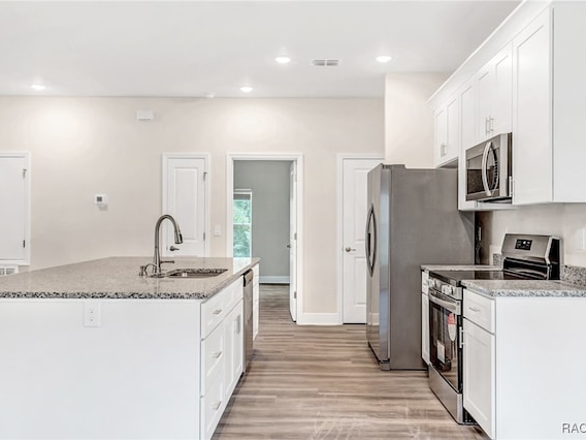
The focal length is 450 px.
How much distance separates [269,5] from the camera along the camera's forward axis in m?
3.18

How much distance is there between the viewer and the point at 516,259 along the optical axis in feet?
10.1

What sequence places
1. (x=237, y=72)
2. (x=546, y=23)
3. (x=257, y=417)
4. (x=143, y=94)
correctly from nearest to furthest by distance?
1. (x=546, y=23)
2. (x=257, y=417)
3. (x=237, y=72)
4. (x=143, y=94)

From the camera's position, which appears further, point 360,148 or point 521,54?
point 360,148

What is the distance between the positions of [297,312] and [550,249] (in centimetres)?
341

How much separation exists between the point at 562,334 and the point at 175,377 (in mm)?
1944

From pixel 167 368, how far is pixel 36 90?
4.61 m

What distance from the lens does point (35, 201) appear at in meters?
5.64

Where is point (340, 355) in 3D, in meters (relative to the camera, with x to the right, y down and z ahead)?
(0.45, 1.28, 4.20)

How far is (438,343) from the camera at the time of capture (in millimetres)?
3120

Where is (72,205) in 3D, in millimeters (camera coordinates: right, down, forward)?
(-2731, -186, 5635)

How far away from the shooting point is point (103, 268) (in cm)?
330

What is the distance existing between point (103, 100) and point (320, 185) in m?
2.88

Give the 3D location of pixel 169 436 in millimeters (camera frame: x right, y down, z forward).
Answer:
(-587, 1031, 2151)

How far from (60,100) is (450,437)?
5583 millimetres

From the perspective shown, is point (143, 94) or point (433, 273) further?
point (143, 94)

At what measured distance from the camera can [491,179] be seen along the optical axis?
2.83 m

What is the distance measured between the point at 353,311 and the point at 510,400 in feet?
10.8

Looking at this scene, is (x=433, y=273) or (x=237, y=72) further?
(x=237, y=72)

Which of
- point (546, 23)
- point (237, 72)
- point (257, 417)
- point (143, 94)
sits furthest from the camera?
point (143, 94)

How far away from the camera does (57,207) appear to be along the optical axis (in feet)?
18.5

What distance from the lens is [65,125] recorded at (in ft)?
18.5

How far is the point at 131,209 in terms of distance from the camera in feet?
18.4
